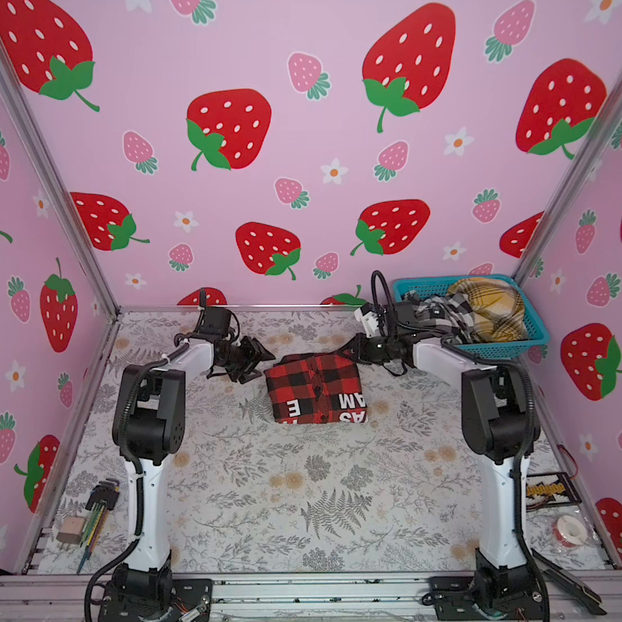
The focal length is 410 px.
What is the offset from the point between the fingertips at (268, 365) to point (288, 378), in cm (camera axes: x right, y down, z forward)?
5.1, 2.9, -5.8
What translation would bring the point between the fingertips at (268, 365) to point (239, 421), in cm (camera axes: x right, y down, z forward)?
-6.8, 13.4, -4.6
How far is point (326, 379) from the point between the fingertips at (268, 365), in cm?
15.8
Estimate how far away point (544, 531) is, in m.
0.834
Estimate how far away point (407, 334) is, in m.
0.849
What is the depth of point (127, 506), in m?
0.630
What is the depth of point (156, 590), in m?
0.652
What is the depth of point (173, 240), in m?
1.087
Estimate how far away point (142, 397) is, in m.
0.650
